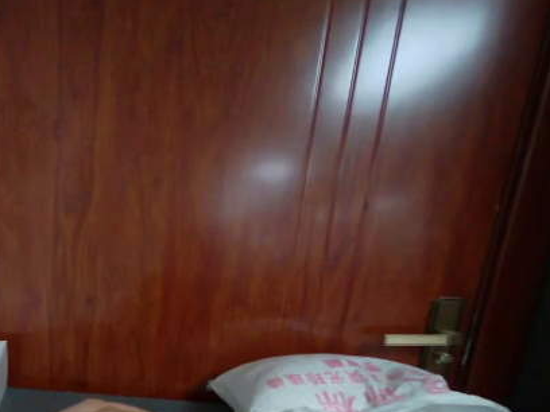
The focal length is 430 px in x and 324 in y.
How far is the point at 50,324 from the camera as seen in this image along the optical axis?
734 millimetres

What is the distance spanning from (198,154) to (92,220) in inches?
9.78

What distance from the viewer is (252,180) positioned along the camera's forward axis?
0.852 meters

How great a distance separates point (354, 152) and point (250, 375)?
0.545m

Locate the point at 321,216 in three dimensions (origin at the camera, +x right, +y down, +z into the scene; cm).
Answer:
(7.9, 2.7, 87.4)

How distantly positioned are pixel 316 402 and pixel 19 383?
607 mm

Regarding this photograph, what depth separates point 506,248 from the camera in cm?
91.6

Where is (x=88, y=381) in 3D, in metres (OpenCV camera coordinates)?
(-0.352, 0.459, 0.739)

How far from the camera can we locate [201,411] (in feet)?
2.649

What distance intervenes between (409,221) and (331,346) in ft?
1.073

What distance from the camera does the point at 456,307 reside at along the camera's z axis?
893 millimetres

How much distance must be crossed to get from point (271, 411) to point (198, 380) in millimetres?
341

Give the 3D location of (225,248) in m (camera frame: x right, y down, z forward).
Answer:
(-0.085, 0.099, 0.831)

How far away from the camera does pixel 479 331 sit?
2.928 feet

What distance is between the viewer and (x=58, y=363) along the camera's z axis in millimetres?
730

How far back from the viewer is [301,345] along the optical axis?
2.753 feet

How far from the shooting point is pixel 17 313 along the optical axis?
725 mm
